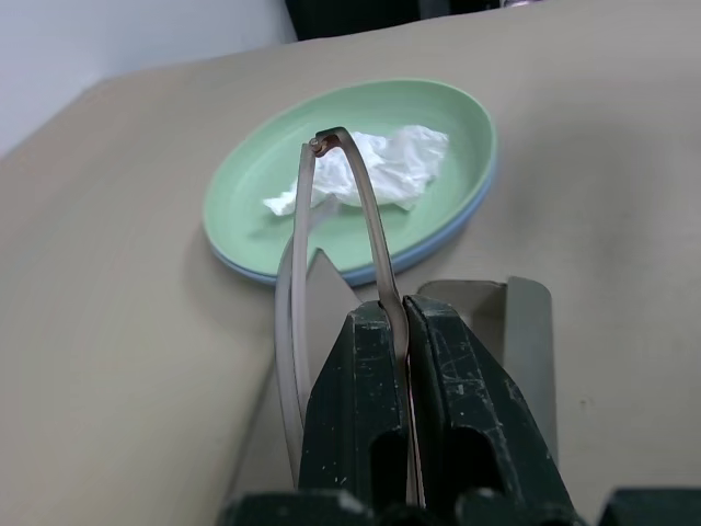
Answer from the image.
Can you tell if the crumpled white tissue at (x=378, y=173) is closer to the camera than the blue plate at (x=413, y=255)?
No

Which is the far one, the green plate at (x=248, y=192) or the spot at pixel (x=311, y=399)?
The green plate at (x=248, y=192)

Is the camera more than 10 centimeters away from the spot at pixel (x=390, y=137)?
Yes

How much is the distance from the crumpled white tissue at (x=378, y=173) to the green plate at (x=248, y=192)?
10.2 centimeters

Relative to the camera, is the spot at pixel (x=638, y=233) farther off than the spot at pixel (x=125, y=296)?
No

Need depth of the spot at pixel (x=541, y=93) from the camera.
30.8 centimeters

